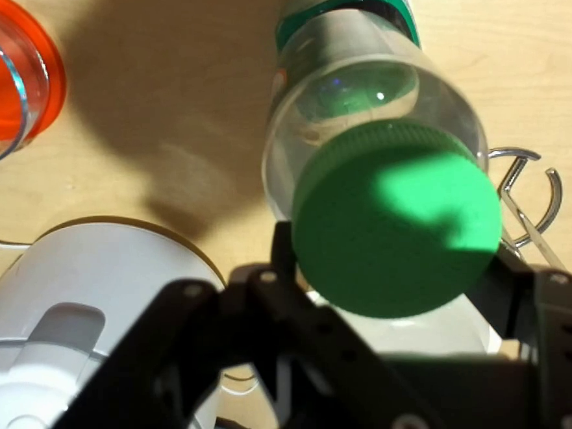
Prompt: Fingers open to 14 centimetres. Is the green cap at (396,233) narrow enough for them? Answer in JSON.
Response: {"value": true}

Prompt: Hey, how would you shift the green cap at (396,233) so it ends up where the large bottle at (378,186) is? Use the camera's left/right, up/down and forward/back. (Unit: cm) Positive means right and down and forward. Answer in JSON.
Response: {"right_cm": -0.6, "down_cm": -1.3, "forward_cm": -0.6}

